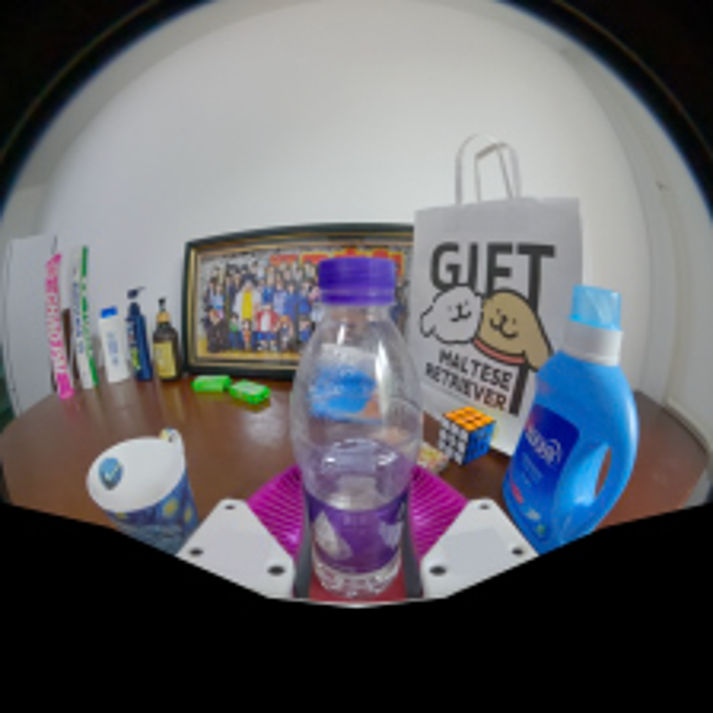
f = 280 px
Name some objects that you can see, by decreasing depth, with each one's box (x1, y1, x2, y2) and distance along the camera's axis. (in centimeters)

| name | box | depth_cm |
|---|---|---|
| framed group photo | [181, 223, 414, 379] | 60.4 |
| amber pump bottle | [153, 299, 181, 382] | 54.4 |
| dark blue pump bottle | [127, 286, 153, 382] | 53.7 |
| green small box | [191, 376, 232, 392] | 53.2 |
| green small box | [229, 379, 271, 404] | 49.6 |
| white gift bag | [407, 137, 582, 455] | 33.2 |
| rubik's cube | [439, 407, 497, 465] | 31.6 |

